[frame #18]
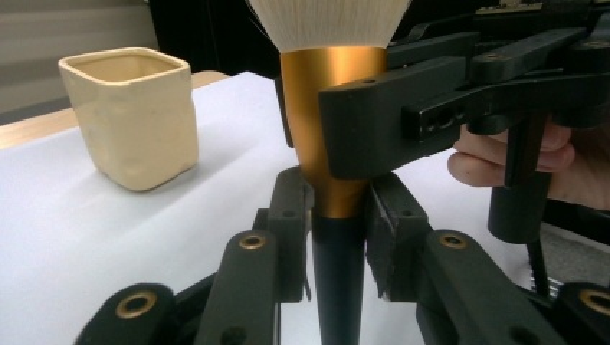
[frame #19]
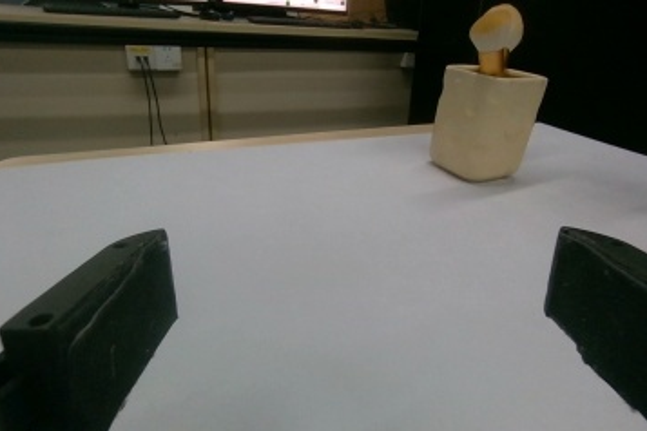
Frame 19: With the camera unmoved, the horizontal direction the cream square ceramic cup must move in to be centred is left.
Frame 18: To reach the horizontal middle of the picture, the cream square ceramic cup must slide right.
